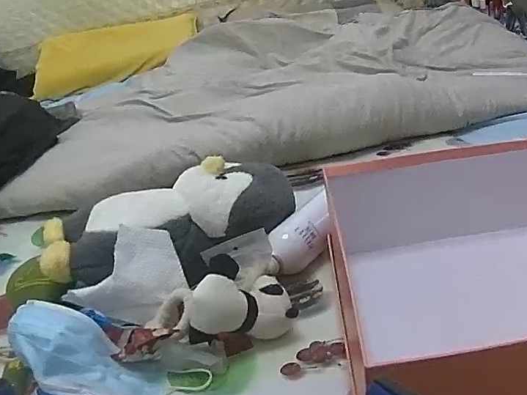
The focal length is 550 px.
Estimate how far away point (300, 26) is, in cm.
133.2
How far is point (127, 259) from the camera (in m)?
0.595
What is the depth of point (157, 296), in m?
0.595
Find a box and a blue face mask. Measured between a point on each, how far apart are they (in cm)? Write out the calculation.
Box: at (502, 278), depth ≈ 53.0 cm
Blue face mask: at (66, 350), depth ≈ 50.5 cm
Gap in the image plane ≈ 46.6 cm
Depth gap = 53.0 - 50.5 = 2.5 cm
Distance = √(gap in the image plane² + depth gap²) = √(46.6² + 2.5²) = 46.7 cm
